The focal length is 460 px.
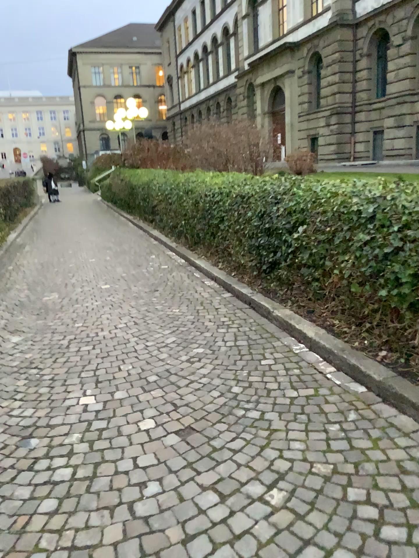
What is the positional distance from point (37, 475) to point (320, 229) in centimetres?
289

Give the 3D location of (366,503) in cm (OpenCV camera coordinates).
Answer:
(65, 95, 191)

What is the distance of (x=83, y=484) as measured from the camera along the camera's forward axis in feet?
7.11

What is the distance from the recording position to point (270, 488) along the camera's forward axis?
2027mm

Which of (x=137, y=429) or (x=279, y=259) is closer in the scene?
(x=137, y=429)

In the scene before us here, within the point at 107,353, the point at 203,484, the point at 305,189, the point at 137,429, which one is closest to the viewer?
the point at 203,484

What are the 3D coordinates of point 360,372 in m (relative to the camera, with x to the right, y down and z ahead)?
(0.99, 0.66, 3.02)

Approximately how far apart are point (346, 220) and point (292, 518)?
7.95 feet

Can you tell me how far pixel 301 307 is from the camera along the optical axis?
427 cm

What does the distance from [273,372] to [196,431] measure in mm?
854

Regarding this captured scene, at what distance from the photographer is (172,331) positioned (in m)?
4.10

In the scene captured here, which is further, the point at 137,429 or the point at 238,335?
the point at 238,335

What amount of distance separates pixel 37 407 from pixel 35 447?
463 mm

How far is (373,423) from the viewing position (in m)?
2.48

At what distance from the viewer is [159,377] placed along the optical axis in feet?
10.6

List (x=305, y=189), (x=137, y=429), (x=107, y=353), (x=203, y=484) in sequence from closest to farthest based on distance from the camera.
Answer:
1. (x=203, y=484)
2. (x=137, y=429)
3. (x=107, y=353)
4. (x=305, y=189)

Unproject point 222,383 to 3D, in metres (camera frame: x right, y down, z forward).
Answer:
(0.09, 0.74, 3.07)

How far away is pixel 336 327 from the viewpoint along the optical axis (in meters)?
3.71

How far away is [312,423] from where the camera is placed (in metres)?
2.52

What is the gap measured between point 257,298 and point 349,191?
1.45 metres

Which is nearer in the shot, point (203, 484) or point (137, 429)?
point (203, 484)

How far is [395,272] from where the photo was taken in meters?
3.15

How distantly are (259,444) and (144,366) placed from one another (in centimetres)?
131
